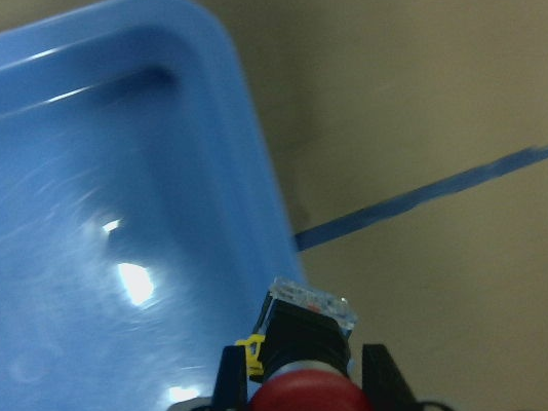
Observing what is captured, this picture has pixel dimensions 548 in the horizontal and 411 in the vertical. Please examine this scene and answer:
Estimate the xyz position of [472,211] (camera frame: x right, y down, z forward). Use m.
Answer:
(0.110, 0.003, 0.267)

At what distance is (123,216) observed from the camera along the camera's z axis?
226 millimetres

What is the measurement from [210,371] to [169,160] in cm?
10.9

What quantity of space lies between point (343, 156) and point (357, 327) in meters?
0.093

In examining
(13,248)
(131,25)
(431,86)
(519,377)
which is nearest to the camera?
(131,25)

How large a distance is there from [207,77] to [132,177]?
59 millimetres

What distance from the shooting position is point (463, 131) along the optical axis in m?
0.257

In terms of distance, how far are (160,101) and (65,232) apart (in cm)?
7.6

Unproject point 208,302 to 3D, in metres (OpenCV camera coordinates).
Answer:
(-0.033, 0.049, 0.238)

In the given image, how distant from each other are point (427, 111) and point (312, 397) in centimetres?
17.9

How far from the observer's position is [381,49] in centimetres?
24.5

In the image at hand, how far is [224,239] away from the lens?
236 millimetres

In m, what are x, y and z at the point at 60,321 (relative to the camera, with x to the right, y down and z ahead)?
(-0.102, 0.055, 0.226)

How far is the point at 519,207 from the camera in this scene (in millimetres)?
271

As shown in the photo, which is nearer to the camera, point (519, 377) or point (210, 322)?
point (210, 322)

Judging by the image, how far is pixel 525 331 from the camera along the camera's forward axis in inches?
11.18

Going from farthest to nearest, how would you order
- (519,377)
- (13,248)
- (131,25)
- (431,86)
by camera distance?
(519,377), (431,86), (13,248), (131,25)

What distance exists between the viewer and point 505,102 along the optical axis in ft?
0.867

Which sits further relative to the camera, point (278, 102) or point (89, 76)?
point (278, 102)

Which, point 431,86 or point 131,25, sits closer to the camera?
point 131,25

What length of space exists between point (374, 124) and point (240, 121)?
0.078m

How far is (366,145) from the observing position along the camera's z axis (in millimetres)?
248

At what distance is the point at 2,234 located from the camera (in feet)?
0.709
